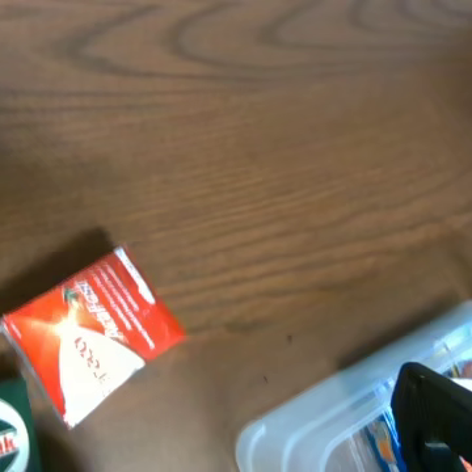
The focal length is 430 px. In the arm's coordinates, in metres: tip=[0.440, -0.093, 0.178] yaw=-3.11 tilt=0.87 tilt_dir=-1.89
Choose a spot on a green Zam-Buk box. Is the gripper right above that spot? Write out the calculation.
Green Zam-Buk box: at (11, 450)
Spot straight below the gripper: (72, 388)
Offset right in the picture ≈ -0.027 m
Offset up in the picture ≈ -0.030 m
Picture right, in the arm's axes = (cos(yaw), sin(yaw)) = (cos(-3.11), sin(-3.11)) = (-1.000, -0.032)
Picture up, in the arm's axes = (-sin(yaw), cos(yaw)) = (0.032, -1.000)
Move = offset right * picture right + offset up * picture up = -0.027 * (-1.000, -0.032) + (-0.030) * (0.032, -1.000) = (0.026, 0.031) m
Target = tip + move = (0.440, -0.093) + (0.026, 0.031) = (0.466, -0.062) m
Distance to move = sqrt(0.026^2 + 0.031^2) = 0.040 m
Lined up (within 0.02 m)? 0.040 >= 0.02, so no
